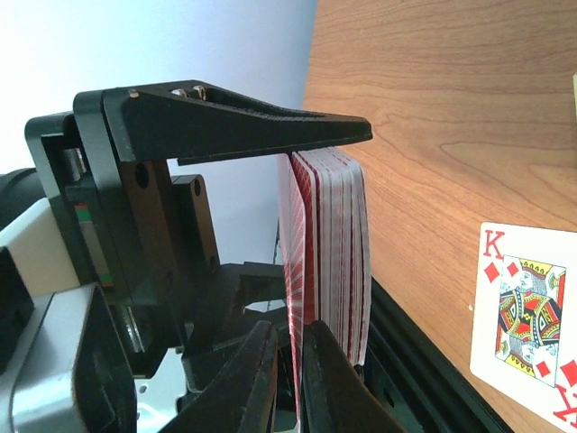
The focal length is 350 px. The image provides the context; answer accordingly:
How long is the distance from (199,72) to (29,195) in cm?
38.3

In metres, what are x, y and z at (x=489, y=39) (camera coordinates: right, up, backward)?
(0.111, 0.097, -0.193)

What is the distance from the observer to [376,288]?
30.5 cm

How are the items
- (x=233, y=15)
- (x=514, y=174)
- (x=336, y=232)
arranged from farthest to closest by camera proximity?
(x=233, y=15) → (x=514, y=174) → (x=336, y=232)

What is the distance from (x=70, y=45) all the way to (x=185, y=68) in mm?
131

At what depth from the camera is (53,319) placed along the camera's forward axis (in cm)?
7.6

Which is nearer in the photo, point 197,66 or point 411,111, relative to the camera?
point 411,111

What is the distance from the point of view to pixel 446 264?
224mm

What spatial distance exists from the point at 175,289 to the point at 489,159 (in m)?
0.17

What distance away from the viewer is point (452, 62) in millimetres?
220

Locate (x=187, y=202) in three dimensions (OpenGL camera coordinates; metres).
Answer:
(-0.045, 0.006, -0.156)

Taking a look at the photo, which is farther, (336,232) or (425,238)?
(425,238)

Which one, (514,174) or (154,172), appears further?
(514,174)

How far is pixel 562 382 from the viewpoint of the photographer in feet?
0.51

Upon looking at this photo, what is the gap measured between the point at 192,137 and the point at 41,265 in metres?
0.06

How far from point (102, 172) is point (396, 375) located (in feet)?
0.85

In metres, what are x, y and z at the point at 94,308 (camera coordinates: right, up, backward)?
(-0.046, -0.022, -0.083)

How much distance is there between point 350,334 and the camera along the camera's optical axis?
9.9 centimetres

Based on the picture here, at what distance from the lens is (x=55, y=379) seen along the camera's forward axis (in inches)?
2.38

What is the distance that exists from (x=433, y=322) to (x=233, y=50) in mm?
408

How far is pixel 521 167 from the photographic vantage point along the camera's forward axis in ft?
0.57

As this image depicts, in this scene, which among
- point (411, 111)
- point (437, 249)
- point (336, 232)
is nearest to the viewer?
point (336, 232)

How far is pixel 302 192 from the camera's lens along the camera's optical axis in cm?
9.7
